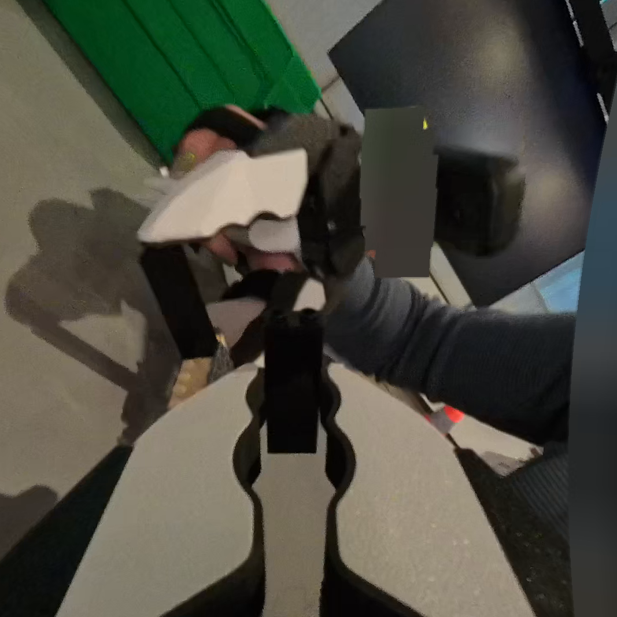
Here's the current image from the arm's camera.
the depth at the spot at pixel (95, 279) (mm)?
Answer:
229 millimeters
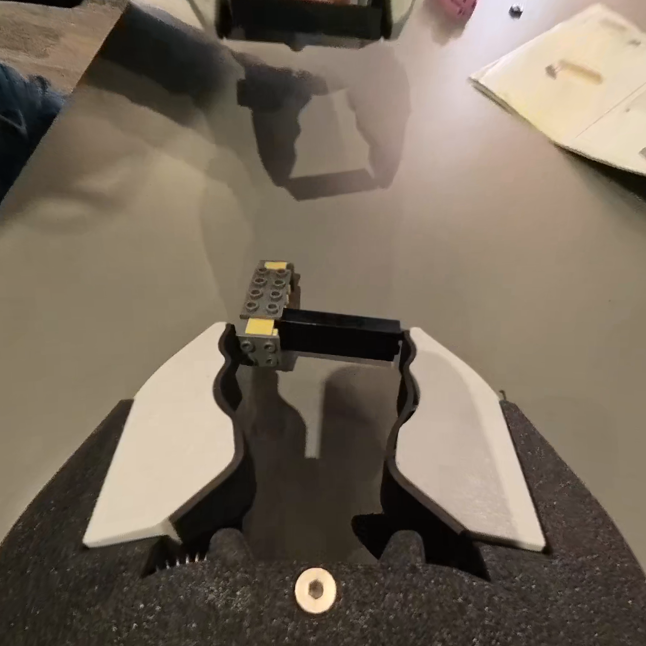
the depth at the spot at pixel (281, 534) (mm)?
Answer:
126 millimeters
